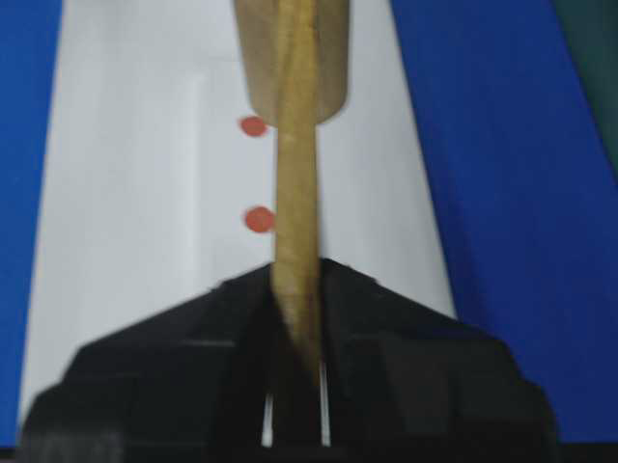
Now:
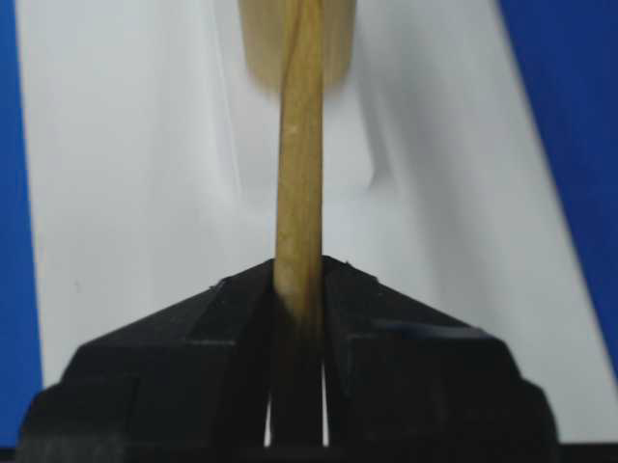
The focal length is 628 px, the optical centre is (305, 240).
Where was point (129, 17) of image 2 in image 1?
[148, 236]
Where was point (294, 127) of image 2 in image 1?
moved
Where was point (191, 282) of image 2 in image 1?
out of view
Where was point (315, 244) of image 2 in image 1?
moved
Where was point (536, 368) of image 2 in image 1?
out of view
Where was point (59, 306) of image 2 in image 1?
out of view
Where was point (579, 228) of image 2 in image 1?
out of view
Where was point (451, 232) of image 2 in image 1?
out of view
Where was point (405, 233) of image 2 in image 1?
out of view
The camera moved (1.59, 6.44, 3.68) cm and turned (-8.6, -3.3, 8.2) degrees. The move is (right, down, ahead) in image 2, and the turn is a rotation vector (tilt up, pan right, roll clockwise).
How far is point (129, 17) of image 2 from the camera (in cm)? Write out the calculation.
In image 1: (148, 236)
Lens distortion: small
With the camera's turn undone = (148, 236) rotated by (8.6, 3.3, -8.2) degrees = (179, 162)
Parallax in y = 162 - 17 = 145 px
Pixels from centre = 162 - 240 = -78 px
Depth = (focal length × move down - pixels from centre × move ahead) / parallax = (628 × 6.44 - (-78) × 3.68) / 145 = (4044.32 - (-287.04)) / 145 = 4331.36 / 145 = 29.9 cm
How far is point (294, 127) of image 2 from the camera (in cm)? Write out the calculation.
In image 1: it moved, so can't triangulate
Depth ≈ 14.3 cm
